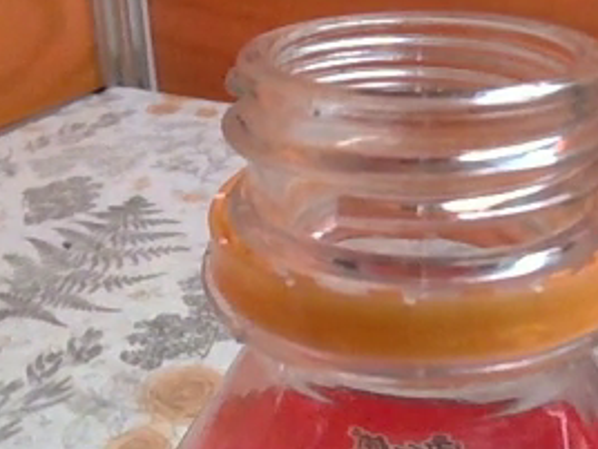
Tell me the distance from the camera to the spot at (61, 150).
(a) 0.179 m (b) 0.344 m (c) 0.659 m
c

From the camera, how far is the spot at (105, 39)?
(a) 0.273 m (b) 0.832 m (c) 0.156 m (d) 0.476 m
b

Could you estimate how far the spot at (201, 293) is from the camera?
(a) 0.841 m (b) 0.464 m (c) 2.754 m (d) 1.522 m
b

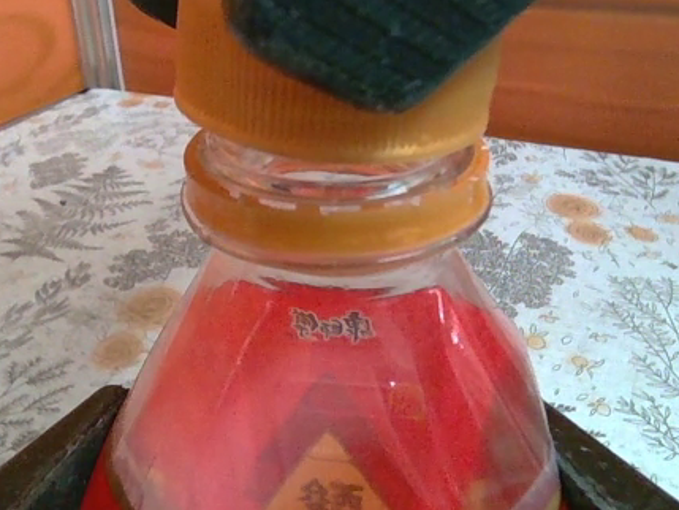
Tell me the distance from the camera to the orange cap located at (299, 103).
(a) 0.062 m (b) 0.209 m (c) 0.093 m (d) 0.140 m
a

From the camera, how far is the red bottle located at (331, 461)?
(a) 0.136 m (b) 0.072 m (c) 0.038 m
b

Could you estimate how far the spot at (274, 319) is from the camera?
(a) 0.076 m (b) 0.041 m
a

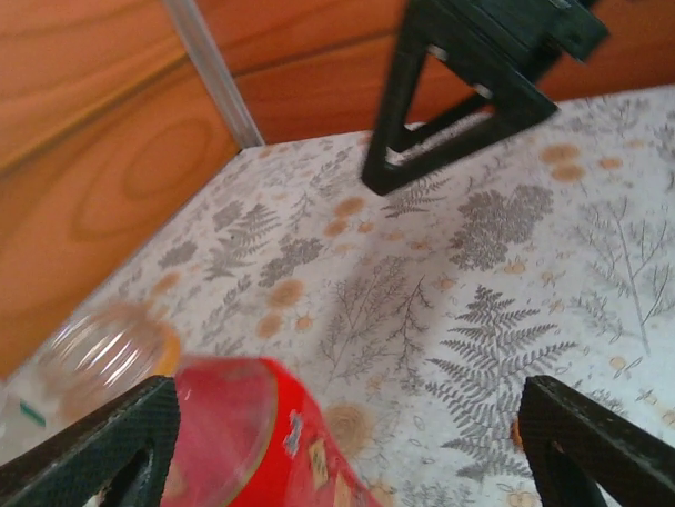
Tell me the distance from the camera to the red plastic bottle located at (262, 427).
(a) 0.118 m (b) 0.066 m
a

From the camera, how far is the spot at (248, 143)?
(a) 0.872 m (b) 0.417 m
a

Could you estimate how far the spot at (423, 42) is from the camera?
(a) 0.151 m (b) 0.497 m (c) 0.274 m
a

